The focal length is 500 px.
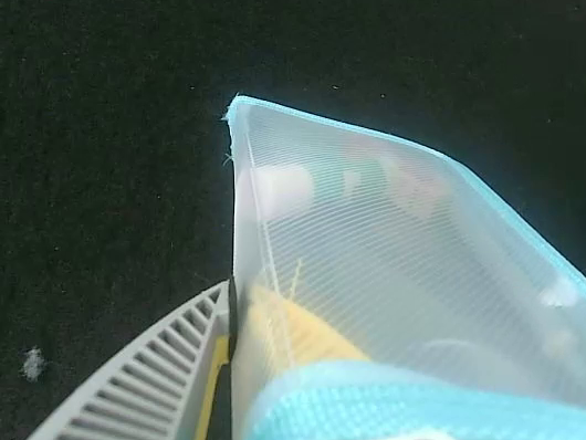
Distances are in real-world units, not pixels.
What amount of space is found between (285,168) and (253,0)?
0.122 metres

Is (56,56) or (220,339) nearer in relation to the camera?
(220,339)

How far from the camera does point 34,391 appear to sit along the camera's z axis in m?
0.212

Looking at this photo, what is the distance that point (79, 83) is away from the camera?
26.8 centimetres

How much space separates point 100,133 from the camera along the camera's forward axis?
0.260m

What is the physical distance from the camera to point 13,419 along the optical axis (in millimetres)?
207

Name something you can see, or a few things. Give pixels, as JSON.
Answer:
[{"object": "pouch", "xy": [389, 255]}, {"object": "woven turquoise cloth band", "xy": [389, 411]}]

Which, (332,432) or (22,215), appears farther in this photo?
(22,215)

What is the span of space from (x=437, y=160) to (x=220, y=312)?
0.643 ft

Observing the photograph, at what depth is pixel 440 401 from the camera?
94 mm

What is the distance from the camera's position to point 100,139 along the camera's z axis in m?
0.258

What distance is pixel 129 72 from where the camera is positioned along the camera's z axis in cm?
27.5

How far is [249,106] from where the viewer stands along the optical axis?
272mm

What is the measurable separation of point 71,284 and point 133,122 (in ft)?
0.296

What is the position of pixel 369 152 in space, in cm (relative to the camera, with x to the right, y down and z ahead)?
(4.2, -3.7, 27.8)

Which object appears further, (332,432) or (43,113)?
(43,113)

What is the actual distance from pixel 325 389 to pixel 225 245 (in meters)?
0.165

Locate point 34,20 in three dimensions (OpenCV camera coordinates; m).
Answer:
(-0.142, -0.109, 0.277)
